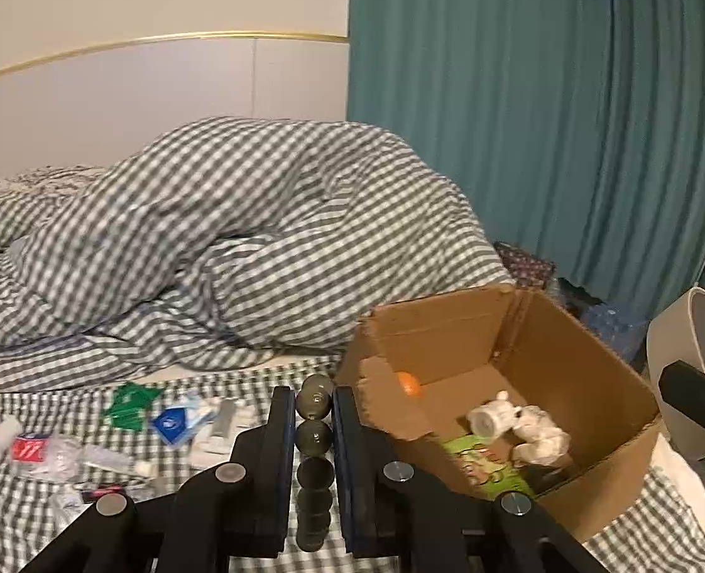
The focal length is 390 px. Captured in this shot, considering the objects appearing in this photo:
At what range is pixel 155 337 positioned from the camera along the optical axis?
0.511 metres

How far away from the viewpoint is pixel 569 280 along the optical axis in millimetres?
2240

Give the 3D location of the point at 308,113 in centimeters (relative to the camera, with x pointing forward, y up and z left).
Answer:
(125.7, 60.7, 14.3)

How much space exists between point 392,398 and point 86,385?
0.452 m

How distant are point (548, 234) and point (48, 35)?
99.55 inches

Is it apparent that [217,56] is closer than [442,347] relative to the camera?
No

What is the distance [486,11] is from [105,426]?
1.906 m

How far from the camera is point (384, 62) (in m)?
1.301

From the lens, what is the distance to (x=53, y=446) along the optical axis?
0.308 m

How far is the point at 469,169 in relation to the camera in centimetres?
169.8

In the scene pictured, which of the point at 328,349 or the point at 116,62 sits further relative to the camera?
the point at 116,62

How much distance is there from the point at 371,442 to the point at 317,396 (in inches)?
1.49

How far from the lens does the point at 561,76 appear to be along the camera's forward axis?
5.186ft

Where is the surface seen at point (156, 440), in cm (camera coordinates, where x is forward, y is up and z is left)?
(40.9, -19.2, 23.9)

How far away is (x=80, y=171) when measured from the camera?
759mm

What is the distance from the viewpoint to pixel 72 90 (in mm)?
900

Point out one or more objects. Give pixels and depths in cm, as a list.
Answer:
- rumpled duvet (211, 240): 47.1 cm
- blue-and-white packet (173, 423): 41.0 cm
- cardboard box (595, 372): 39.0 cm

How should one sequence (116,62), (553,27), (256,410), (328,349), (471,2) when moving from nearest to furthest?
(256,410) < (328,349) < (116,62) < (471,2) < (553,27)
